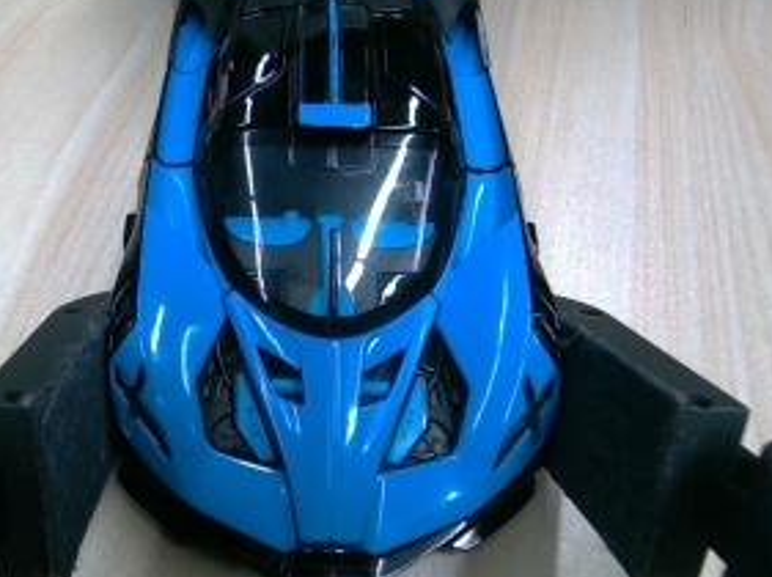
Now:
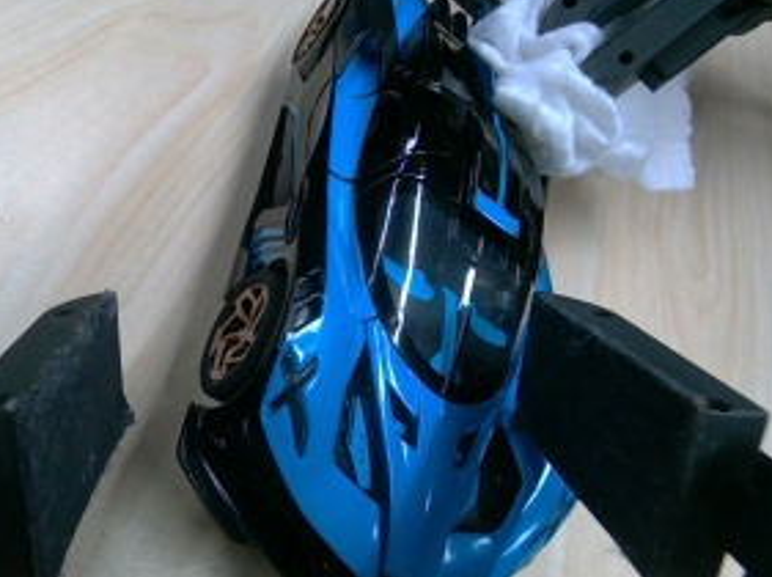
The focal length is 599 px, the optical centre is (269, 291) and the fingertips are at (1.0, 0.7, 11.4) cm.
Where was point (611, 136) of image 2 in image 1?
out of view
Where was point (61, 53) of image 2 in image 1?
out of view
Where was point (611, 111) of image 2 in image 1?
out of view
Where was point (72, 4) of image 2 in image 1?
out of view
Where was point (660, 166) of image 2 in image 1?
out of view
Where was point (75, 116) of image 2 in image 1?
[12, 121]
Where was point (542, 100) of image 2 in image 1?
out of view
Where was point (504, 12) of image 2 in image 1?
out of view
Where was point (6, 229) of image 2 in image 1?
out of view
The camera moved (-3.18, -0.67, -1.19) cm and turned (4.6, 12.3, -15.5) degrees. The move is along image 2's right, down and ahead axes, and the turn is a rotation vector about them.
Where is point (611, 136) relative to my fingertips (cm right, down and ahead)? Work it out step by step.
In image 1: out of view, so can't triangulate
Estimated depth ≈ 12.7 cm
Right of the camera = (x - centre x) * depth / focal length = (611 - 269) * 12.7 / 599 = 7.3 cm
Down from the camera = (y - centre y) * depth / focal length = (136 - 291) * 12.7 / 599 = -3.3 cm
From the fingertips = (right, down, depth) - fingertips = (7.3, -3.3, 12.7) - (1.0, 0.7, 11.4) = (6.3, -4.0, 1.3) cm
Between the fingers? no
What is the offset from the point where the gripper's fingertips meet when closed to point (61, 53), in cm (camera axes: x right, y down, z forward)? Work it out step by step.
In image 1: out of view, so can't triangulate
Estimated depth ≈ 14.9 cm
Right of the camera = (x - centre x) * depth / focal length = (61 - 269) * 14.9 / 599 = -5.2 cm
Down from the camera = (y - centre y) * depth / focal length = (53 - 291) * 14.9 / 599 = -5.9 cm
From the fingertips = (right, down, depth) - fingertips = (-5.2, -5.9, 14.9) - (1.0, 0.7, 11.4) = (-6.2, -6.6, 3.5) cm
Between the fingers? no
